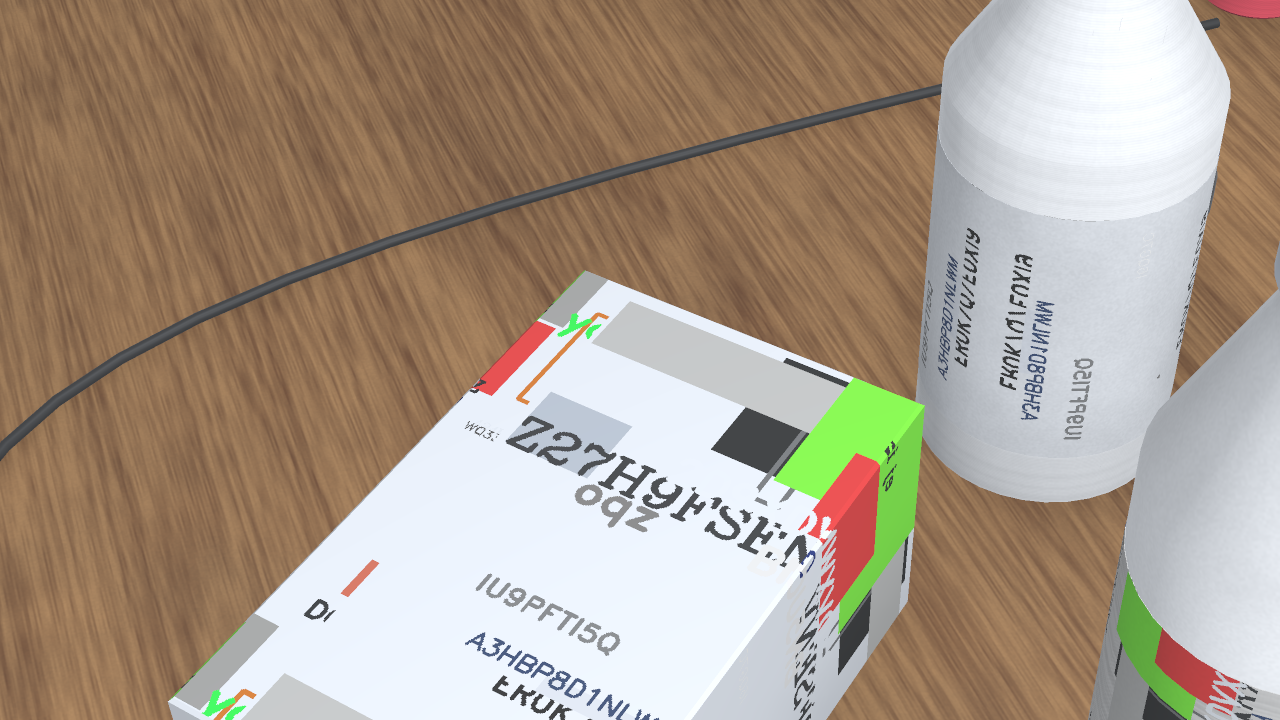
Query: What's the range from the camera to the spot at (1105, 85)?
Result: About 41.5 centimetres
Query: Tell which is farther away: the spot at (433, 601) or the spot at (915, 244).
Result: The spot at (915, 244)
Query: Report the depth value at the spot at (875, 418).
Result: About 42.0 centimetres
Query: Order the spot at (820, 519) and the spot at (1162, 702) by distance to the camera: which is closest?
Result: The spot at (1162, 702)
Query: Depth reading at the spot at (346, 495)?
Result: About 49.6 centimetres
